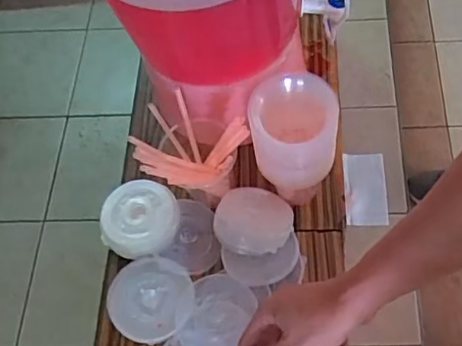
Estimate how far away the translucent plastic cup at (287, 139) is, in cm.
57.7
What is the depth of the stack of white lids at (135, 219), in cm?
66.7
